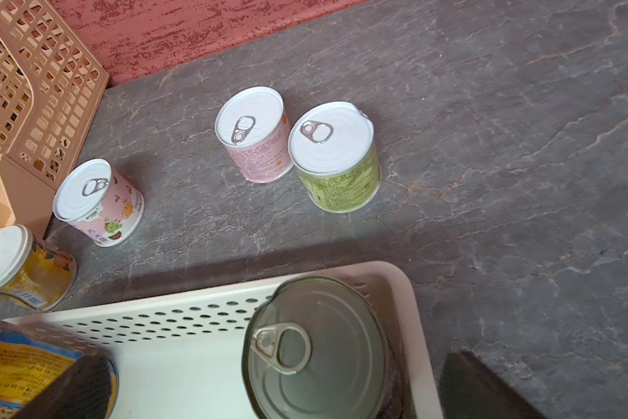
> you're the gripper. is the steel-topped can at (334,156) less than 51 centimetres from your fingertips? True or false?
True
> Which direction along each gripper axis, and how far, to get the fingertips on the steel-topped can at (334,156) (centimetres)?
Right 5.3 centimetres; down 3.7 centimetres; forward 21.5 centimetres
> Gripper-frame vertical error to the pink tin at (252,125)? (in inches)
Down 1.4 inches
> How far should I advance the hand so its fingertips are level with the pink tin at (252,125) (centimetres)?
About 27.9 centimetres
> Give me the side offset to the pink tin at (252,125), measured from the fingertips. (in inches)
Left 0.8 inches
